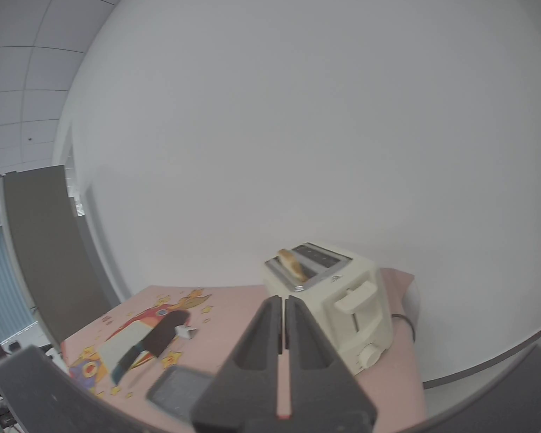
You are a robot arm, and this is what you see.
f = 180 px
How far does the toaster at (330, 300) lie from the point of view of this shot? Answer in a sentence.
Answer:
From the lens, the toaster at (330, 300) is about 0.183 metres away.
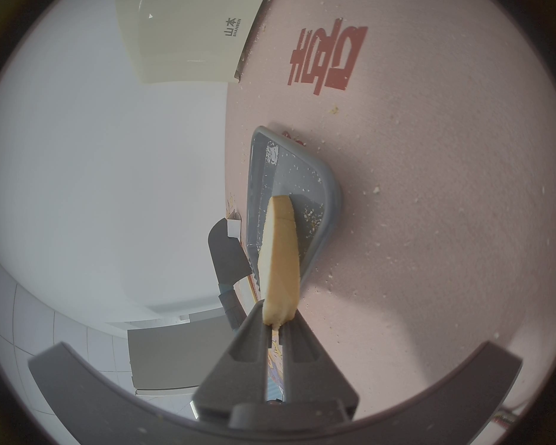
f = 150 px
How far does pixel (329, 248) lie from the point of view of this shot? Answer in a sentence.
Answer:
From the lens, pixel (329, 248) is about 0.076 metres away.
